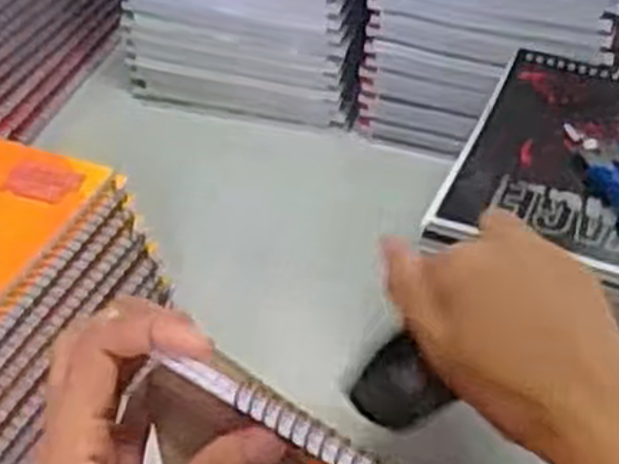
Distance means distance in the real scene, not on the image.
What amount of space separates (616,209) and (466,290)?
0.119 metres

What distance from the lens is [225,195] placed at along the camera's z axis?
672 millimetres

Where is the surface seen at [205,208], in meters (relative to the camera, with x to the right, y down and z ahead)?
(-0.065, -0.016, 0.662)

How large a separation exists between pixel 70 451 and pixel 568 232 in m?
0.246

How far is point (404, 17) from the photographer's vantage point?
62.4 cm

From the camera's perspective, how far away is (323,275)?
616 mm

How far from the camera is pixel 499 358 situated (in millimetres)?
397

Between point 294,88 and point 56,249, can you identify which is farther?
point 294,88

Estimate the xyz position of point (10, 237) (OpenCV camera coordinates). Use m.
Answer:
(-0.139, 0.002, 0.499)

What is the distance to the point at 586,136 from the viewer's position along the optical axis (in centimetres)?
51.9

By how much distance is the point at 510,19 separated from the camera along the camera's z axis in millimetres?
592

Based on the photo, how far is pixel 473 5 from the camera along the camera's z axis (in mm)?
597

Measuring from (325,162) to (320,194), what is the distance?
31 millimetres

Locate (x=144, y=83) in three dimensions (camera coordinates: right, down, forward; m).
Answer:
(-0.115, -0.105, 0.733)

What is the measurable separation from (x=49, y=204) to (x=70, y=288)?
4.3 cm

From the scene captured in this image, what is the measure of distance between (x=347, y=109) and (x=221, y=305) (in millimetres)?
177

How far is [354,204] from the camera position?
66.1cm

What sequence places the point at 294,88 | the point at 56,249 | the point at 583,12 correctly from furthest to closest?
the point at 294,88 → the point at 583,12 → the point at 56,249

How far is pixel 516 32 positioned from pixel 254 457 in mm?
329

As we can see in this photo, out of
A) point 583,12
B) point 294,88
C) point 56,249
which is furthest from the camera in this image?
point 294,88

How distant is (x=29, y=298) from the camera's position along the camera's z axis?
1.581 ft
